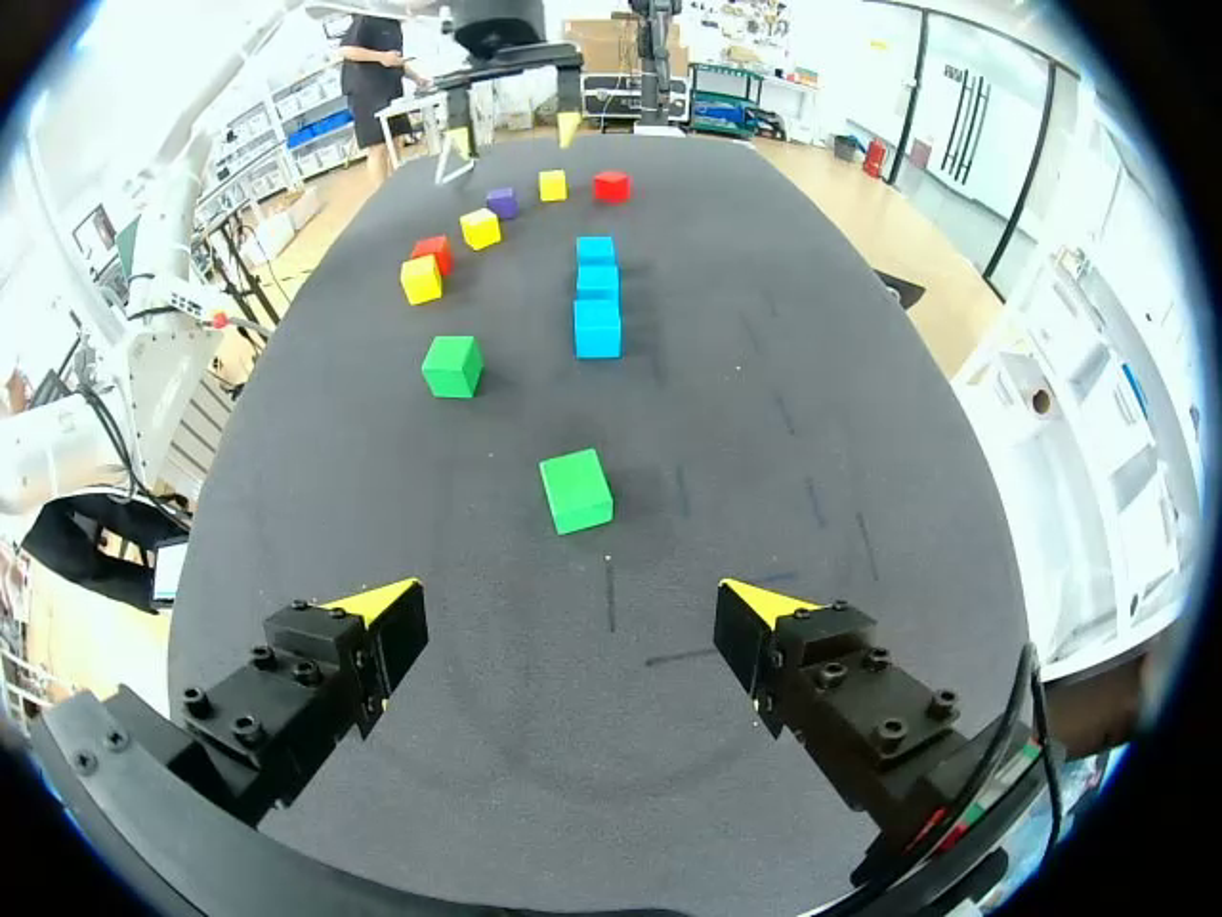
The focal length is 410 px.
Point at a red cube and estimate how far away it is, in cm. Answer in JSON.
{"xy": [613, 186], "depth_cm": 39.5}
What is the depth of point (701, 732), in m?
0.15
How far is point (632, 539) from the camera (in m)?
0.21
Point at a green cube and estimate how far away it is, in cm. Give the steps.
Location: (575, 482)
Opposite edges: (568, 456), (587, 528)
Apparent span = sqrt((587 - 568)**2 + (528 - 456)**2) = 74 px
True span ~ 3.8 cm
Distance = focal length * true span / apparent span = 410 * 3.8 / 74 = 21.1 cm
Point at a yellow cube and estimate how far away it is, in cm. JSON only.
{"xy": [422, 272], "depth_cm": 30.3}
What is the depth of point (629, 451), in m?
0.24
